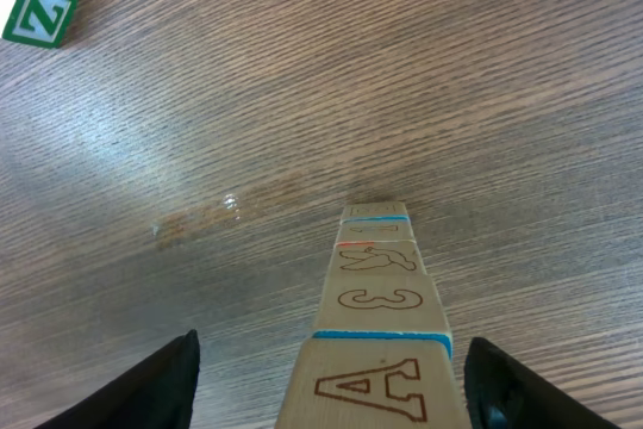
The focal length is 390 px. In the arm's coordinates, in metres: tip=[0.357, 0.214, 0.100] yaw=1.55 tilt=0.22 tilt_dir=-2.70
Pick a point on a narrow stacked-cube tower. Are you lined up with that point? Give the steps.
Narrow stacked-cube tower: at (374, 377)
Going straight down, the gripper lands at: (354, 232)
Offset right in the picture ≈ 0.011 m
Offset up in the picture ≈ 0.012 m (measured in the arm's xy plane; from this camera angle, the point appears below the landing spot)
Picture right, in the arm's axes = (cos(yaw), sin(yaw)) = (cos(1.55), sin(1.55)) = (0.021, 1.000)
Picture up, in the arm's axes = (-sin(yaw), cos(yaw)) = (-1.000, 0.021)
Move = offset right · picture right + offset up · picture up = 0.011 · (0.021, 1.000) + 0.012 · (-1.000, 0.021) = (-0.012, 0.011) m
Goal = tip + move = (0.357, 0.214) + (-0.012, 0.011) = (0.345, 0.225) m
Length of the move = √((-0.012)² + 0.011²) = 0.016 m
Lined up (within 0.02 m)? 0.016 < 0.02, so yes
